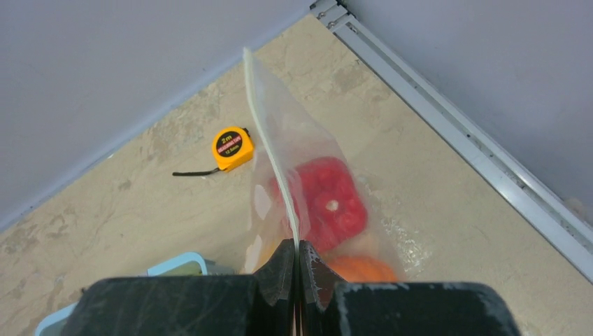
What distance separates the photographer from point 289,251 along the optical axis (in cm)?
11.9

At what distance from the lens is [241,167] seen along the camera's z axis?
0.429 meters

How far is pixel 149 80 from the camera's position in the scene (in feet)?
1.509

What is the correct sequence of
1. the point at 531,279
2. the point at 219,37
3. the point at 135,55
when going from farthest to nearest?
the point at 219,37 → the point at 135,55 → the point at 531,279

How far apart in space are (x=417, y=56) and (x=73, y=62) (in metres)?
0.466

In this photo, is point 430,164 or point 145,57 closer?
point 430,164

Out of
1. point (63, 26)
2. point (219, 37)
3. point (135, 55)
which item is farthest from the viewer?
point (219, 37)

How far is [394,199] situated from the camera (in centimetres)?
36.3

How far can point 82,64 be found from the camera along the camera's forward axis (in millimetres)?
394

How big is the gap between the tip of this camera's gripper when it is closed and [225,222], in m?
0.280

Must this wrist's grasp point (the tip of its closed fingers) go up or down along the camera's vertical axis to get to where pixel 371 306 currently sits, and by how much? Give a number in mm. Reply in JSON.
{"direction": "up", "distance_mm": 22}

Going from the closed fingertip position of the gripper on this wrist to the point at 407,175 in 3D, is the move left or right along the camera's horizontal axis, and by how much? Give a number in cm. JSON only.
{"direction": "right", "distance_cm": 13.1}

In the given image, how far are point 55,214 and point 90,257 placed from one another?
114mm

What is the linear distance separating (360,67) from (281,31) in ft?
0.514

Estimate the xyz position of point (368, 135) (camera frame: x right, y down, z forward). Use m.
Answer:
(0.087, -0.048, 0.399)

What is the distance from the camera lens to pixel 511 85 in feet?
1.051

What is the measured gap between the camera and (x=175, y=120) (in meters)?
0.490

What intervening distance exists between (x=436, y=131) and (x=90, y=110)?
0.491 meters

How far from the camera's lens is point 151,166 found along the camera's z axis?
47.0 cm

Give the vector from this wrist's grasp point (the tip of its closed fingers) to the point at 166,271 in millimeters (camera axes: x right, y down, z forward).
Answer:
(-137, 67, 166)

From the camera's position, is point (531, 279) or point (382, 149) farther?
point (382, 149)

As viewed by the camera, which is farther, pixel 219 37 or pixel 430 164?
pixel 219 37

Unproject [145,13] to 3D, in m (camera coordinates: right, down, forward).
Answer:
(-0.202, -0.205, 0.389)

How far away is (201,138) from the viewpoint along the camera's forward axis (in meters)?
0.464

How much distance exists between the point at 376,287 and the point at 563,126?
14.32 inches

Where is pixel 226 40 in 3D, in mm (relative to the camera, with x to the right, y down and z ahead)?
(-119, -208, 479)

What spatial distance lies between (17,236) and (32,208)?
0.047 m
